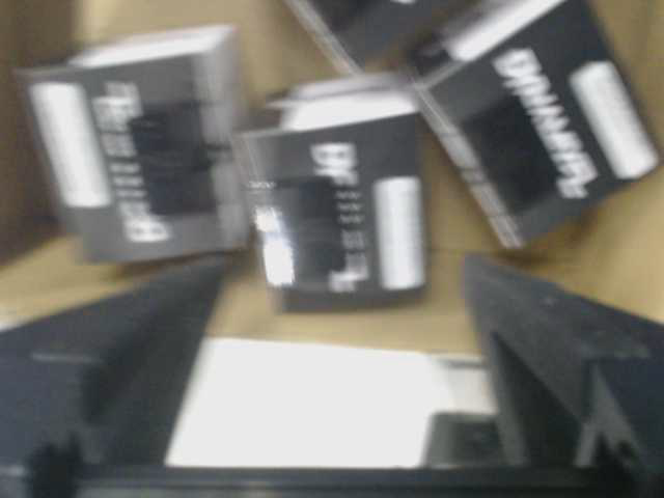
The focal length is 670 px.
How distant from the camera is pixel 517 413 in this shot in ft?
0.432

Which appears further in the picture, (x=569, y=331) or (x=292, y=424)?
(x=292, y=424)

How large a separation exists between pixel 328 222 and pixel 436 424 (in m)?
0.086

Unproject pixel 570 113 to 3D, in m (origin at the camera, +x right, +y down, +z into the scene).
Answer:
(0.065, -0.039, 0.181)

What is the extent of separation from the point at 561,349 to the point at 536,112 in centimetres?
9.1

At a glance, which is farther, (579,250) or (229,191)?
(579,250)

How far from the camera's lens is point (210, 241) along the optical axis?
0.655 ft

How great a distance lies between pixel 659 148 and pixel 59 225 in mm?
200

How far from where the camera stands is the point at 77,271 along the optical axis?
0.748 feet

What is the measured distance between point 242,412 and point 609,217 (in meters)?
0.160

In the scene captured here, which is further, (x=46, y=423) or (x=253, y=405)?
(x=253, y=405)

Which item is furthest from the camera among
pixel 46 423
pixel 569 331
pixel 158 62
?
pixel 158 62

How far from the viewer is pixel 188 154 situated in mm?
187

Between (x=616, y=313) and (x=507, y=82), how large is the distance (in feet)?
0.281

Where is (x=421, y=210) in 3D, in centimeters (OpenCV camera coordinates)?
(2.7, -1.4, 19.5)

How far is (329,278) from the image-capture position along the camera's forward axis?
0.666 ft

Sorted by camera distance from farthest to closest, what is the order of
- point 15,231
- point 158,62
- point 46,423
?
point 15,231, point 158,62, point 46,423

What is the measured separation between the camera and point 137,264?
0.712 feet

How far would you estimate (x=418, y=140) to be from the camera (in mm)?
186

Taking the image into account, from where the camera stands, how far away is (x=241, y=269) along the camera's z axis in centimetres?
23.1

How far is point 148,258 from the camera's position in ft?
0.660

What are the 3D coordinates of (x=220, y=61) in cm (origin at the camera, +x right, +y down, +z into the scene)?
(-3.0, -5.5, 19.0)

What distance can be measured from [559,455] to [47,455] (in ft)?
0.271
